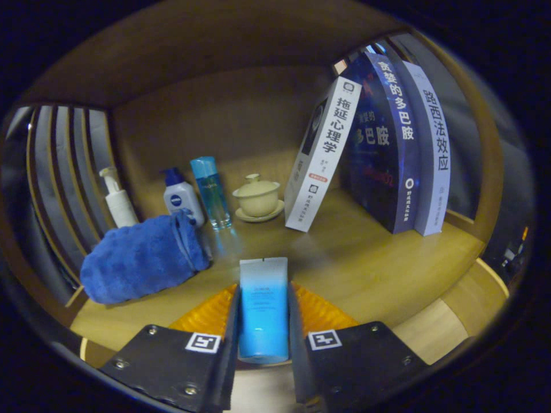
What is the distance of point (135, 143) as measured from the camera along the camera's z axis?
0.957 feet

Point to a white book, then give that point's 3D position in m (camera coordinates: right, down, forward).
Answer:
(320, 155), at (0.056, -0.073, 0.221)

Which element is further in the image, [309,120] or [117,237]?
[309,120]

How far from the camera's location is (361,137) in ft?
0.824

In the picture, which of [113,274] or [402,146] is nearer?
[113,274]

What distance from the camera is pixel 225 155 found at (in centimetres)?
35.2

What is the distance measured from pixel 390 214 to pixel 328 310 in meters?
0.179

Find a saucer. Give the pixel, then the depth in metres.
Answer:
(263,218), 0.303 metres

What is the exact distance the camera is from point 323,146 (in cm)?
21.6

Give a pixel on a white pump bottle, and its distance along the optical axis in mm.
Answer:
[118, 201], 243 mm

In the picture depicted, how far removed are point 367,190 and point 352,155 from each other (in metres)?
0.083

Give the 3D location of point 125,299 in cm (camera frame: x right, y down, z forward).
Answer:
(-16.5, 11.7, 13.2)

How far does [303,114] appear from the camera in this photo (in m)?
0.355

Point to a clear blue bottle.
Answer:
[211, 192]

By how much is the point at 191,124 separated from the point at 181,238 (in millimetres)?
273

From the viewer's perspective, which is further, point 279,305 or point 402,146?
point 402,146

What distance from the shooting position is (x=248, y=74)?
0.980ft

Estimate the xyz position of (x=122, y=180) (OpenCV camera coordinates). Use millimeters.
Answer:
(-330, -69, 307)

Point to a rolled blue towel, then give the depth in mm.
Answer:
(142, 261), 146 mm

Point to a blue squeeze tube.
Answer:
(263, 310)

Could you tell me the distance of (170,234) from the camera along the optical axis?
0.175m

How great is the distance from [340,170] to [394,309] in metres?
0.354

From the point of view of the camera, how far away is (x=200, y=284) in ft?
0.572
